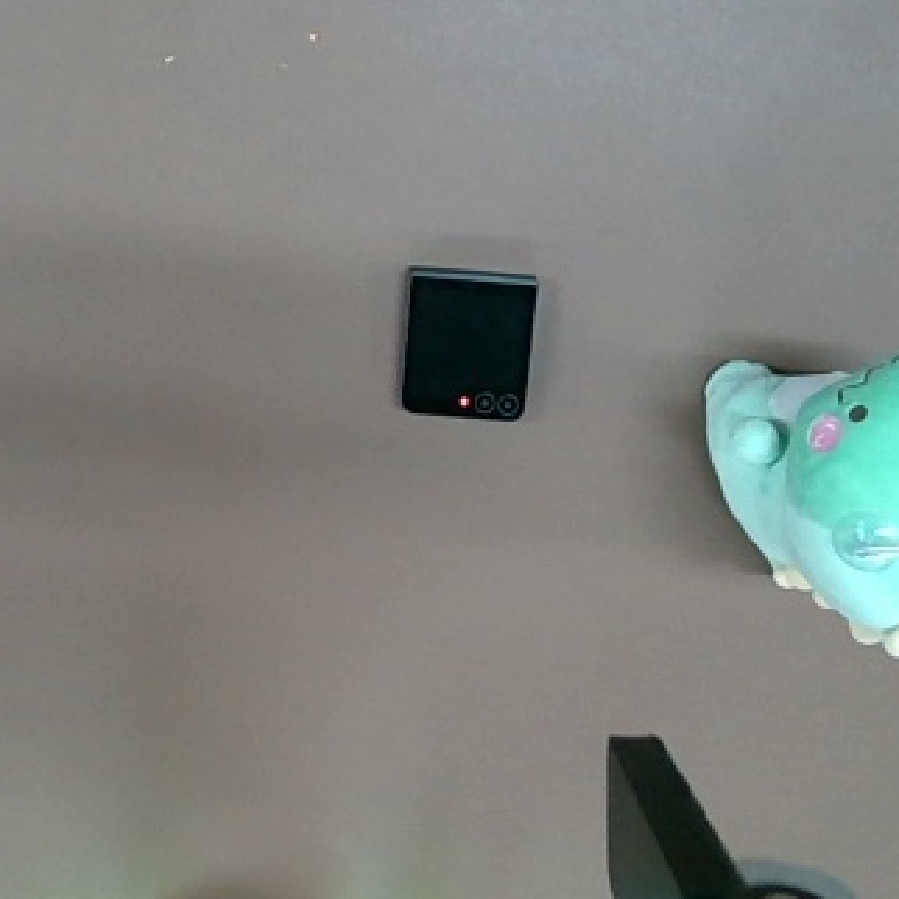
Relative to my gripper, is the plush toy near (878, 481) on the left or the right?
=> right
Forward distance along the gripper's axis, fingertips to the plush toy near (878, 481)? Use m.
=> 0.29
